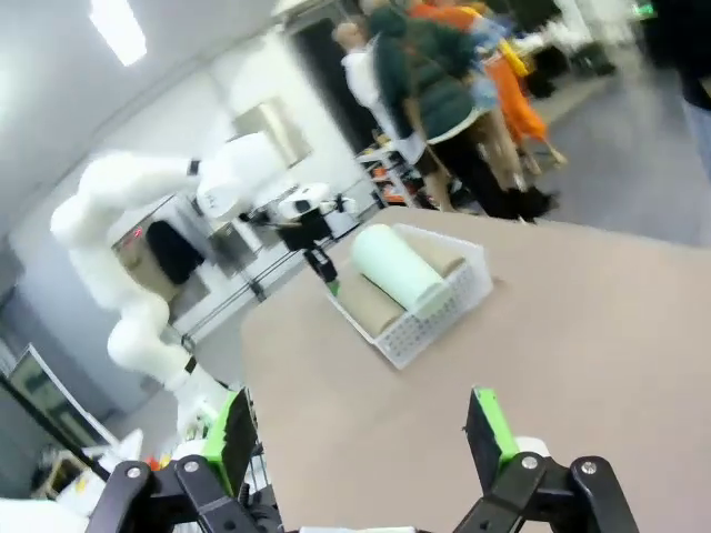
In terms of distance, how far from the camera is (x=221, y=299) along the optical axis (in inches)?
165.02

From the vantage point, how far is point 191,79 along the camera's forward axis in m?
3.736

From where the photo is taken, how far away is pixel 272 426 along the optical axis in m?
0.629

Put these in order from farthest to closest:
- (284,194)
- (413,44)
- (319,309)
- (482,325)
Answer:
(413,44) > (319,309) > (284,194) > (482,325)

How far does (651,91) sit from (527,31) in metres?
2.280

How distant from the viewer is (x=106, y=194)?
72.4 centimetres

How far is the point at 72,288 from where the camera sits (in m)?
3.671

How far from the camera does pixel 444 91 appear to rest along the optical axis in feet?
6.251

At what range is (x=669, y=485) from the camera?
0.724 feet

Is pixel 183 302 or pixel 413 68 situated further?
pixel 183 302

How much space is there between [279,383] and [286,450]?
0.189 meters

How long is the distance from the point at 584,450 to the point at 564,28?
224.58 inches

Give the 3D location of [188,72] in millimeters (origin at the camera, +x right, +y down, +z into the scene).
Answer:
(-1806, -2232, 3702)

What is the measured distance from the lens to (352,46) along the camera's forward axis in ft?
7.096

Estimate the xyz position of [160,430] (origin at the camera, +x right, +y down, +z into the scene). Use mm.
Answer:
(-1753, 1356, 3163)

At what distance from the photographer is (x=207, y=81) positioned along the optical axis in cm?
379.4

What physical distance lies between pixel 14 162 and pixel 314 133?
317.4cm

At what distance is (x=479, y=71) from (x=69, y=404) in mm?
2487

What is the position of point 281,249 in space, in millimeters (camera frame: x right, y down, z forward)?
(-799, -325, 4308)

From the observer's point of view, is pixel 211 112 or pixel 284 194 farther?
pixel 211 112

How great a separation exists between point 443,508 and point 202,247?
4046mm

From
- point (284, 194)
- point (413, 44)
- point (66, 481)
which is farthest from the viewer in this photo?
point (66, 481)

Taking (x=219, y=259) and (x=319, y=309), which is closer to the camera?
(x=319, y=309)
